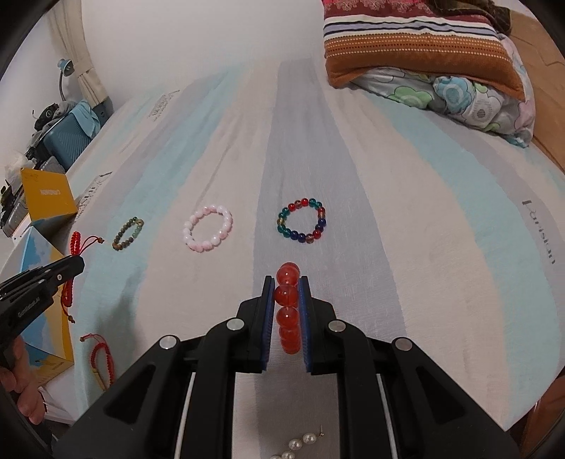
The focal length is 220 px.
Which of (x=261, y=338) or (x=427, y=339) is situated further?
(x=427, y=339)

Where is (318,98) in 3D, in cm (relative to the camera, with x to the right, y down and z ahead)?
(9.1, -39.3, 56.0)

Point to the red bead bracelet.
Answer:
(288, 307)

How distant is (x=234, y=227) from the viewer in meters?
0.27

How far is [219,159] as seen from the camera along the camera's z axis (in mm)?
391

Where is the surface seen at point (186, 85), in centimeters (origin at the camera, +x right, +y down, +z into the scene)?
(-49.9, -71.0, 80.4)

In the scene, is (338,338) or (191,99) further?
(191,99)

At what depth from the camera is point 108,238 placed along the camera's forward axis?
0.958 feet

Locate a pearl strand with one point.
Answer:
[294,444]

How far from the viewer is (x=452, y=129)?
1.378ft

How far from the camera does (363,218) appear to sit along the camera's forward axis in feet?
0.86

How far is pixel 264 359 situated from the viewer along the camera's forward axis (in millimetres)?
62

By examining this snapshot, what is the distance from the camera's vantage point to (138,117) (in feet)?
2.33

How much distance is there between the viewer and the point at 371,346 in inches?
2.51

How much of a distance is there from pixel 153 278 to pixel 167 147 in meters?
0.39

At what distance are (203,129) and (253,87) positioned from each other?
31.1cm

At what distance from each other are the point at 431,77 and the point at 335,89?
32.7 centimetres

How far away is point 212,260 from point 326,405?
20.0cm

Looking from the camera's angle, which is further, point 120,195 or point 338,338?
point 120,195
